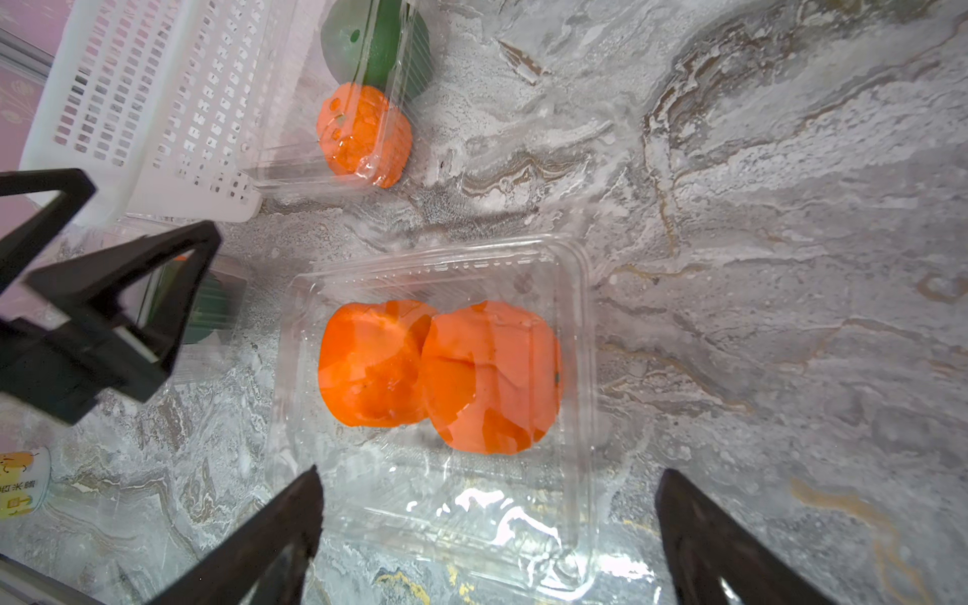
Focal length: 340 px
> Is the container at (499,515) within 6 cm of the gripper's fingertips by straight-line distance? Return JSON.
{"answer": false}
> with the white basket at (149,99) stationary, does the gripper need to move left to line up with it? Return JSON.
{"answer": true}
> To place the green fruit at (344,28) at the white basket at (149,99), which direction across the image would it travel, left or right? Return JSON.
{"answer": "left"}
> To get to the white basket at (149,99), does the container at (499,515) need to travel up or down in the frame? Return JSON.
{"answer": "up"}
